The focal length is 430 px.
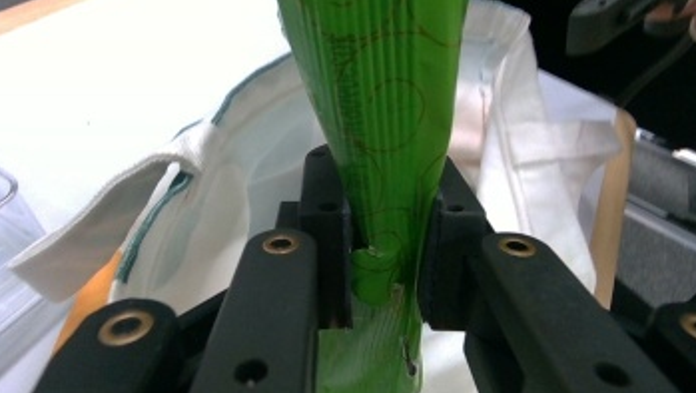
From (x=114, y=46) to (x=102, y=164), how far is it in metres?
0.140

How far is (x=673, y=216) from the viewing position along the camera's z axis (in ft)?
4.541

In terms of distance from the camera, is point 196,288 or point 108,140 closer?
point 196,288

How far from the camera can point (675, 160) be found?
1560 mm

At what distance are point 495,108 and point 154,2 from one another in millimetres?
357

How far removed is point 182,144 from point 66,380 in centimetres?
10.3

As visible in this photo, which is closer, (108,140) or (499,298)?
(499,298)

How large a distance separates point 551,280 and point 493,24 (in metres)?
0.288

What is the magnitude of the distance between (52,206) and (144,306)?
26.5 cm

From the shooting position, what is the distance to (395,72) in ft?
0.229

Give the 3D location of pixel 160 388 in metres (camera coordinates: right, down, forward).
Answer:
(-0.024, 0.025, 0.056)

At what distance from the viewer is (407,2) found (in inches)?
2.46

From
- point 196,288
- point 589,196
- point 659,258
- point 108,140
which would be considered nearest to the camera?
point 196,288

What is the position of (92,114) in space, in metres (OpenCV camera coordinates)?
(-0.195, -0.063, 0.328)

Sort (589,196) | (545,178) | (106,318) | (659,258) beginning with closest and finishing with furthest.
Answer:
(106,318)
(545,178)
(589,196)
(659,258)

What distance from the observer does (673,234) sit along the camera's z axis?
1343 mm

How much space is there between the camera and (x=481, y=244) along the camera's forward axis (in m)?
0.078

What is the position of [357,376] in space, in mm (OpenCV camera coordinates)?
(2, 43, 105)

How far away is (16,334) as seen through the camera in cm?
22.6

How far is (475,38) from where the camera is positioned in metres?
0.317

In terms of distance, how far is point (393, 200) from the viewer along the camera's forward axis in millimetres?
86

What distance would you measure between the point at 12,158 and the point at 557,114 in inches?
18.73

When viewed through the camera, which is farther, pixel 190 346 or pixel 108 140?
pixel 108 140
